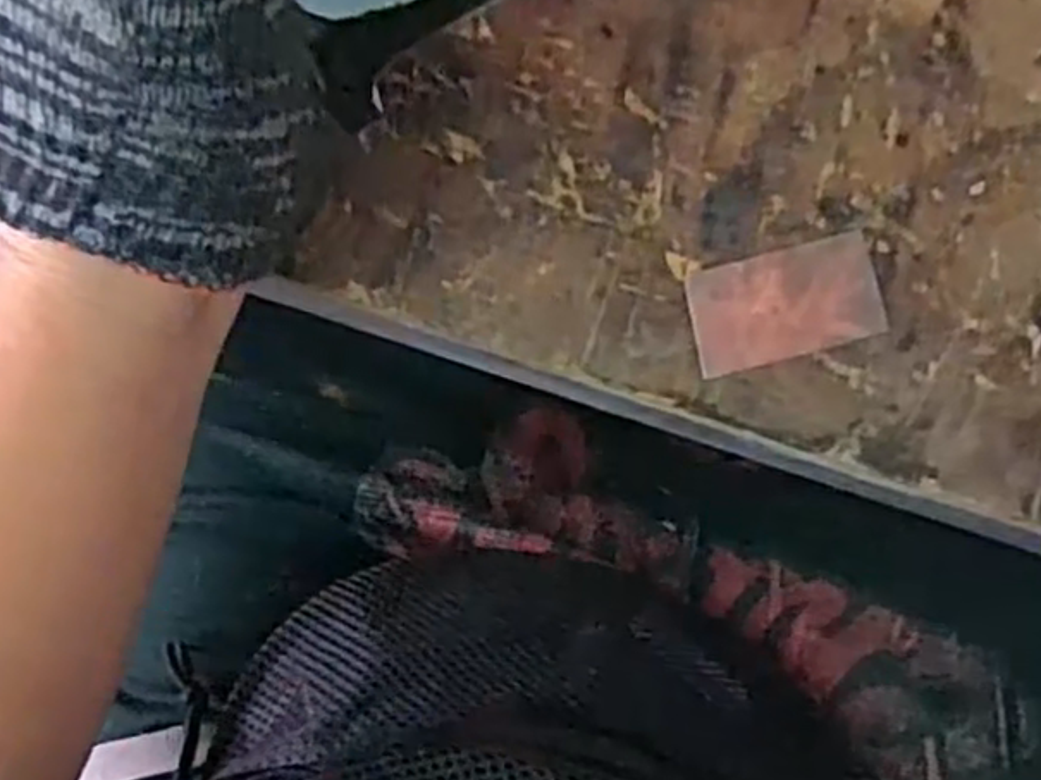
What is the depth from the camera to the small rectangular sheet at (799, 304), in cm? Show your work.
Edges: (691, 326), (878, 278)
True size parallel to the image plane: about 4.7 cm
Apparent size = sqrt((878 - 691)^2 + (326 - 278)^2) = 193 px
Focal length: about 1110 px
Distance from the camera = focal length * true size / apparent size = 1110 * 4.7 / 193 = 27.0 cm
